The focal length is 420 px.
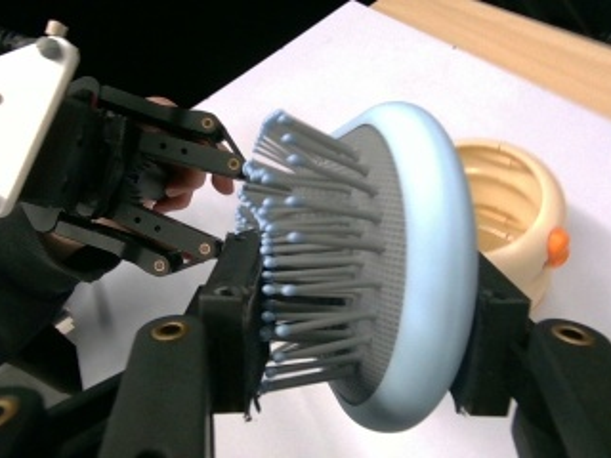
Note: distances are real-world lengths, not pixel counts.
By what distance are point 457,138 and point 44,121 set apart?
0.339 meters

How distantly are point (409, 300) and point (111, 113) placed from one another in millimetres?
170

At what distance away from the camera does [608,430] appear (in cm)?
4.9

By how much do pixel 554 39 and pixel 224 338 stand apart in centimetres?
51.7

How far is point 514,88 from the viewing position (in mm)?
395

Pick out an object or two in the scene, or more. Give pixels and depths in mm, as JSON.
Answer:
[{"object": "blue hairbrush", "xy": [419, 258], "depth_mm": 73}]

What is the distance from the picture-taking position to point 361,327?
83 mm

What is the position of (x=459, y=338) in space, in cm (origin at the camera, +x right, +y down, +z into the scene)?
(2.7, 1.9, 7.2)

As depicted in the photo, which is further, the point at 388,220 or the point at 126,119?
the point at 126,119

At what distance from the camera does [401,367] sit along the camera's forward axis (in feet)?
0.244

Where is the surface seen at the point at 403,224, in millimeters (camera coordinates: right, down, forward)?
(18, -1, 76)

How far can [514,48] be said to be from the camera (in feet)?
1.499

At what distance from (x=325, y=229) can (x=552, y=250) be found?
0.175m

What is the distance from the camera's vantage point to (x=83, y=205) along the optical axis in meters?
0.185

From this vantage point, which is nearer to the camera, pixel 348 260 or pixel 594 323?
pixel 348 260

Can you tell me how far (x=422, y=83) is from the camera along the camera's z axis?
0.442 m

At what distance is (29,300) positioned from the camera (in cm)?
28.4
